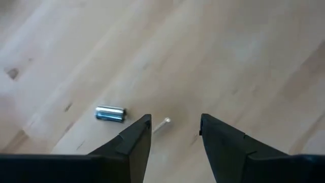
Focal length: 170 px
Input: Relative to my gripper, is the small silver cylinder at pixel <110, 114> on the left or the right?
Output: For alignment with the small silver cylinder at pixel <110, 114>, the direction of travel is left.
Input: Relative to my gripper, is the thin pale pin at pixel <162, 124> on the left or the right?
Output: For alignment with the thin pale pin at pixel <162, 124>, the direction of travel is left.
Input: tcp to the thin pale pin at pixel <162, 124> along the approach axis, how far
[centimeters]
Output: In the pointing direction, the distance still to close between the jaws and the thin pale pin at pixel <162, 124> is 5.1 centimeters.
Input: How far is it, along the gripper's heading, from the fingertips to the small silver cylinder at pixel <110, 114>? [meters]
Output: The small silver cylinder at pixel <110, 114> lies ahead of the gripper tips, along the gripper axis, by 0.056 meters.
